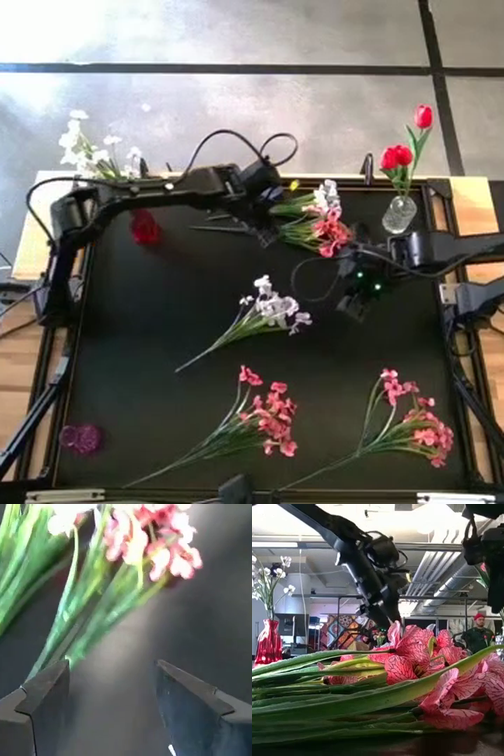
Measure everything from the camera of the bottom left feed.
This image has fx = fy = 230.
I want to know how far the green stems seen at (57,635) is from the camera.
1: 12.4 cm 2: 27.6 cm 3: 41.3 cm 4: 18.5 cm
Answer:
4
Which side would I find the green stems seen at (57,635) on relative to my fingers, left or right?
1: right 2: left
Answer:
2
